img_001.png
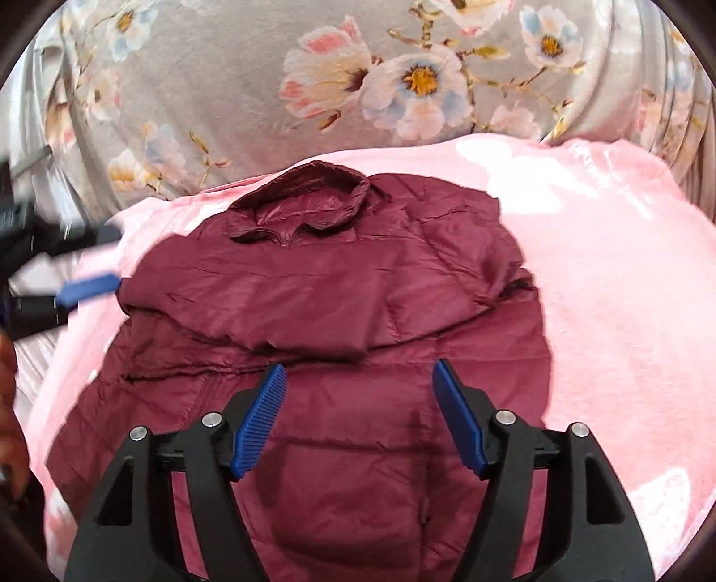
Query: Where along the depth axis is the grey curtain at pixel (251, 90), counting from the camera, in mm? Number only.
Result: 381
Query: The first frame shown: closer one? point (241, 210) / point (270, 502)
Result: point (270, 502)
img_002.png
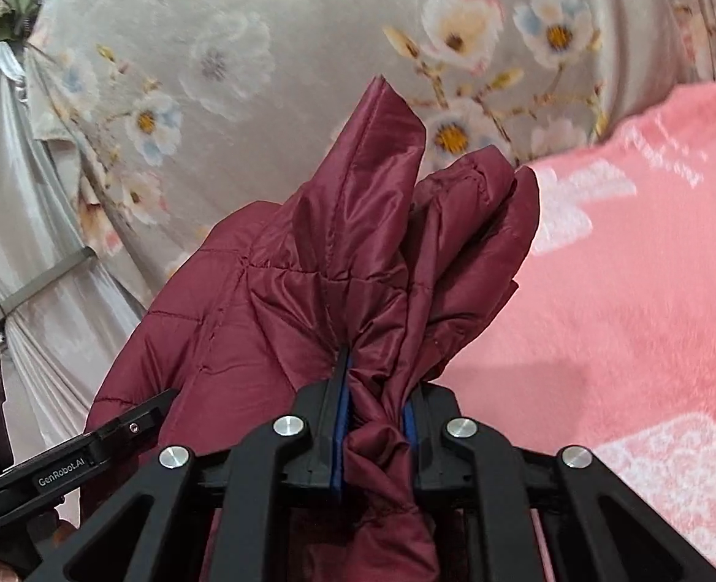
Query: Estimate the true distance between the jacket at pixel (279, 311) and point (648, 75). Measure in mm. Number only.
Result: 807
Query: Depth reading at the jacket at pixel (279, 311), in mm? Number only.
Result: 131
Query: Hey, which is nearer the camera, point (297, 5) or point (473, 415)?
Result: point (473, 415)
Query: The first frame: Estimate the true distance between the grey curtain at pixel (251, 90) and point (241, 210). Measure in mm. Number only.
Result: 239
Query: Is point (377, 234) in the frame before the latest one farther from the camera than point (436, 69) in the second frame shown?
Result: no
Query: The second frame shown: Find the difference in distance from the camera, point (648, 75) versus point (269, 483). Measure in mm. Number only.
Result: 416
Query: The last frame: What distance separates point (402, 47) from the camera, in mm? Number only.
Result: 567
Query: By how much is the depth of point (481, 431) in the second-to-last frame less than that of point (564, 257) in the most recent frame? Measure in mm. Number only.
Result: 383
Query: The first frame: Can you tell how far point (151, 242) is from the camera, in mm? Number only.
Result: 456
